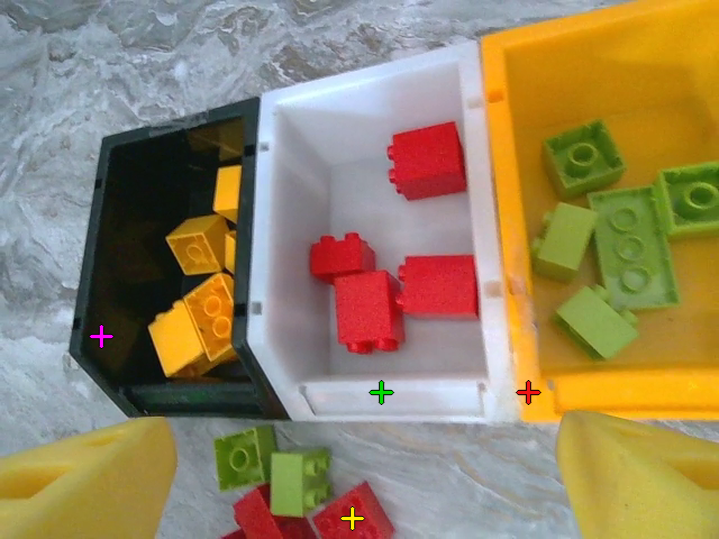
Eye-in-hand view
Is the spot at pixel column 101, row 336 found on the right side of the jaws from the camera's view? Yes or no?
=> No.
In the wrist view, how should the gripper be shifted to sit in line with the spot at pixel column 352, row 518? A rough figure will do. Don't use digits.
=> Left zero centimetres, down fifteen centimetres.
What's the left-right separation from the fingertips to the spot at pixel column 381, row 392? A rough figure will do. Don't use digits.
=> Right one centimetre.
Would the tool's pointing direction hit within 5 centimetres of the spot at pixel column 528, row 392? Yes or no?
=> No.
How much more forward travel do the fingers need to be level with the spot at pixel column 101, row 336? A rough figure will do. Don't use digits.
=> Sixteen centimetres.
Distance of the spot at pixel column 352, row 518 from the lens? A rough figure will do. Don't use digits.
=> Twenty-three centimetres.
